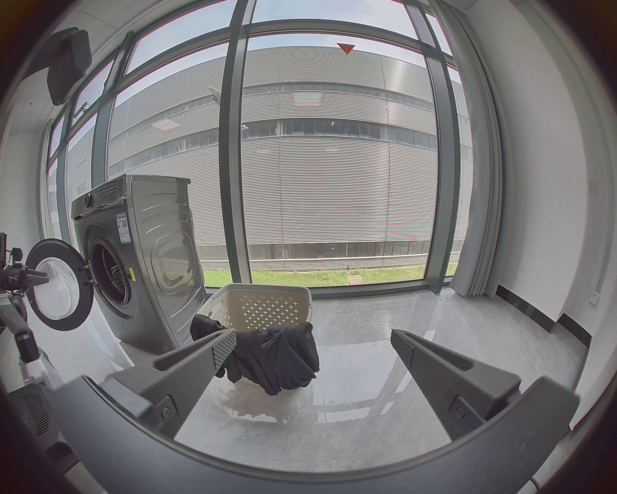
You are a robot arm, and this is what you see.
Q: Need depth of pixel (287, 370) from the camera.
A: 39.4 centimeters
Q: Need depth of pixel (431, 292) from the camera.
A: 113.1 centimeters
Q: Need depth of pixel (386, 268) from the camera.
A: 121.3 centimeters
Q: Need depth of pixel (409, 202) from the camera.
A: 106.8 centimeters
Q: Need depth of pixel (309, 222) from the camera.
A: 108.3 centimeters
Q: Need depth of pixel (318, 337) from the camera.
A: 81.5 centimeters
